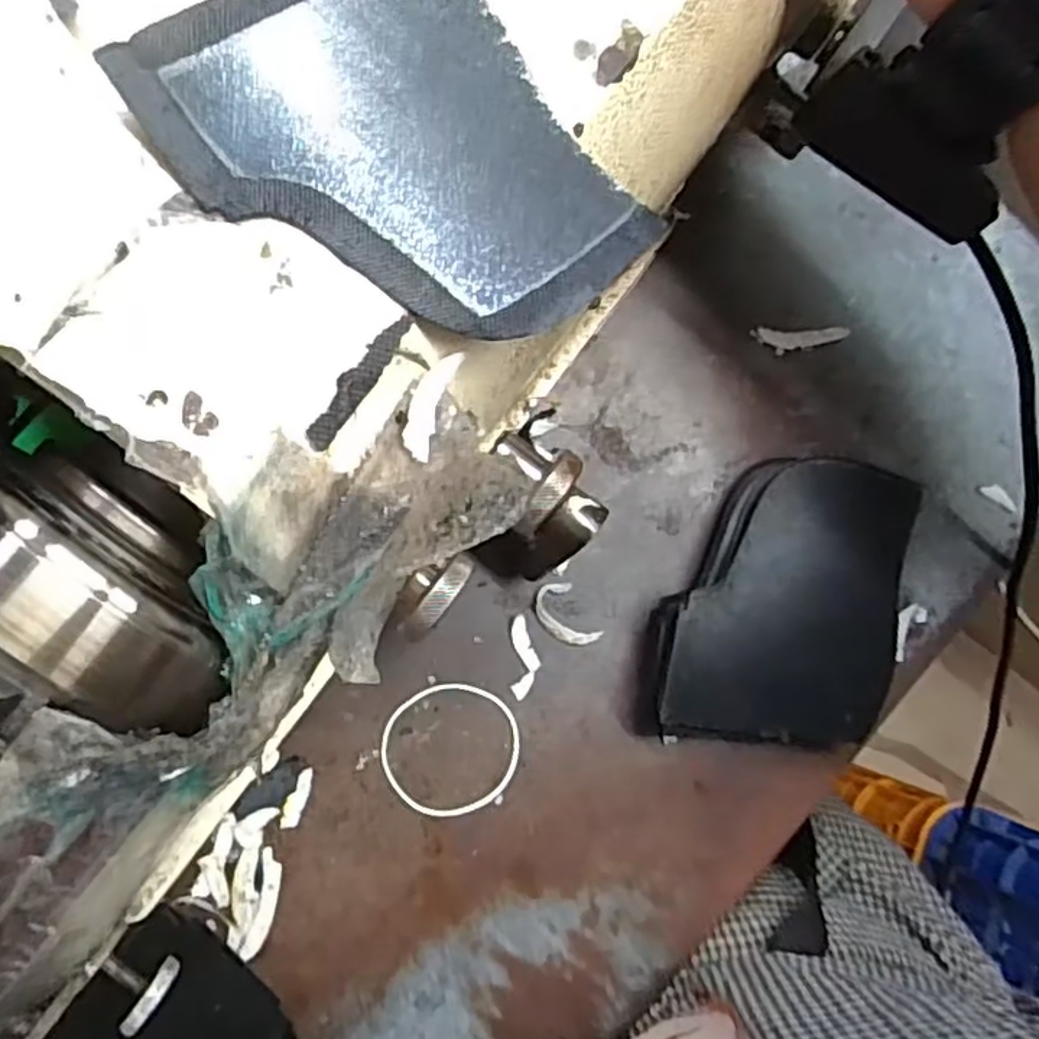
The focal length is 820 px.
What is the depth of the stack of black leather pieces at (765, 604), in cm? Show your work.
Edge pixels: (782, 458), (782, 745)
Actual size ≈ 11.8 cm
Apparent size = 745 - 458 = 287 px
Distance from the camera = focal length * actual size / apparent size = 820 * 11.8 / 287 = 33.7 cm
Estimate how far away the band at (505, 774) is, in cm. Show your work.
Edge pixels: (377, 750), (521, 750)
Actual size ≈ 5.7 cm
Apparent size = 521 - 377 = 144 px
Distance from the camera = focal length * actual size / apparent size = 820 * 5.7 / 144 = 32.5 cm
